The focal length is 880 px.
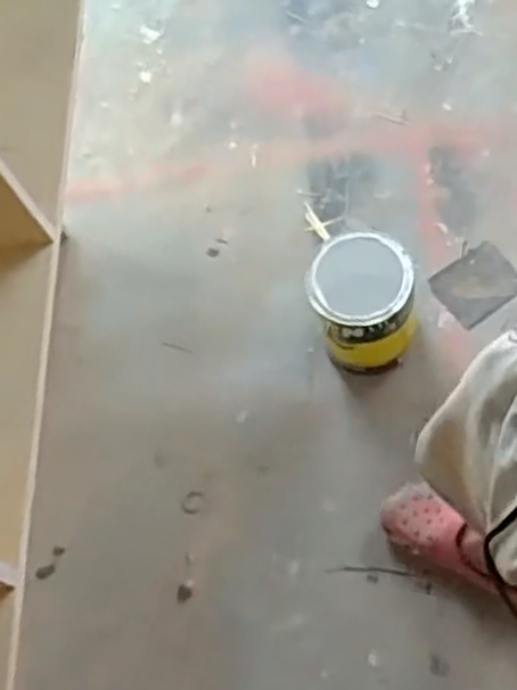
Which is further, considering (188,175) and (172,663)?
(188,175)

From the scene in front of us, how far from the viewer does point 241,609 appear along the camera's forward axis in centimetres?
138.7

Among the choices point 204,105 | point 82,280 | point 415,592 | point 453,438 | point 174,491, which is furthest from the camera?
point 204,105

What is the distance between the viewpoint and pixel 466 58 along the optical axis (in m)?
1.76

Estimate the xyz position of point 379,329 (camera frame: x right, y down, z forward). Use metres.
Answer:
(0.188, -0.026, 1.342)

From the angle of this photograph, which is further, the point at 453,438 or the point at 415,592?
the point at 415,592

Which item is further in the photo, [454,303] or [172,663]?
[454,303]

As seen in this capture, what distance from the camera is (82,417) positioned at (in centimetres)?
152.2

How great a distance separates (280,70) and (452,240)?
557 millimetres

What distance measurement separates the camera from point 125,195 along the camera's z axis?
172.5 centimetres

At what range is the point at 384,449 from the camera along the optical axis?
1.43m

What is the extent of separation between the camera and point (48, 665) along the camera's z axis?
4.580 feet

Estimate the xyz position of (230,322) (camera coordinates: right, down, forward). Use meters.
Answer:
(-0.045, -0.043, 1.586)

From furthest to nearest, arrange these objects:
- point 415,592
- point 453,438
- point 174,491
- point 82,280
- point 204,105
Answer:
point 204,105
point 82,280
point 174,491
point 415,592
point 453,438

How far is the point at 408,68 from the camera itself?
5.859 ft

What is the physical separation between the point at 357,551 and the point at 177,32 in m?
1.23

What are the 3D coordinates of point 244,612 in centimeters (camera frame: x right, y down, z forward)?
(-1.7, 40.5, 138.5)

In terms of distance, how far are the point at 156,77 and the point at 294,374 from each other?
2.456 ft

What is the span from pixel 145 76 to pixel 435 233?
71.6cm

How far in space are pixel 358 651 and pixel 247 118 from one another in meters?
1.03

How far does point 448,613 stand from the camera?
1311 millimetres

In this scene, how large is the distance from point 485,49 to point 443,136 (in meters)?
0.24

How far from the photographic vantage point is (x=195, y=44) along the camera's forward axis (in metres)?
2.01
